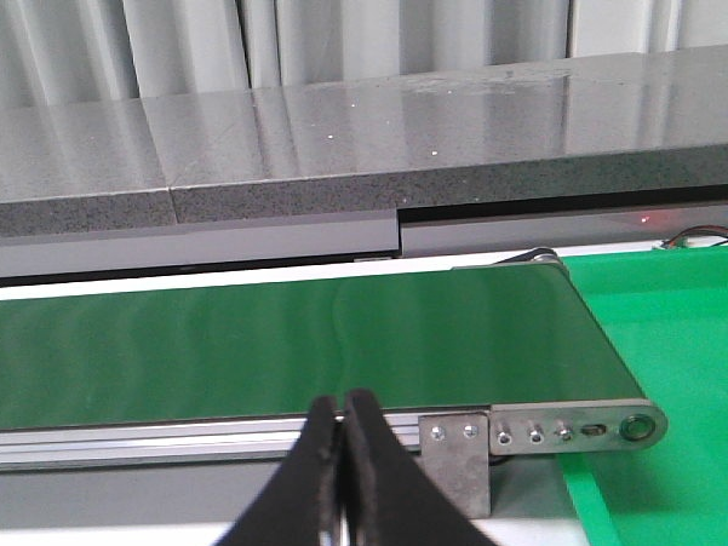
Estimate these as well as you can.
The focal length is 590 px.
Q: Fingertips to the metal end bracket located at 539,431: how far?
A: The gap is 20.1 cm.
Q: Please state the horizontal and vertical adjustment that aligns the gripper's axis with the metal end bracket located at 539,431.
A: It's 9.3 cm right and 10.0 cm down.
